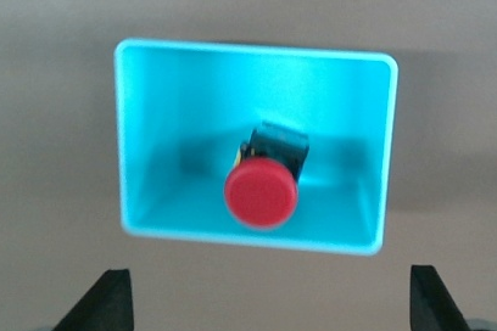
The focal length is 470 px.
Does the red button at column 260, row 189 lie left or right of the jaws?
left
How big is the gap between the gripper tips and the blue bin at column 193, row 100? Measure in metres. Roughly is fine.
approximately 0.18 metres
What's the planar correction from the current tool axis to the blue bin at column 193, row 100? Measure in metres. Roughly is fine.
left by 0.06 metres, up by 0.05 metres
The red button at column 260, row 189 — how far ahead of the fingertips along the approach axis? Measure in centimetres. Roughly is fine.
approximately 8 centimetres
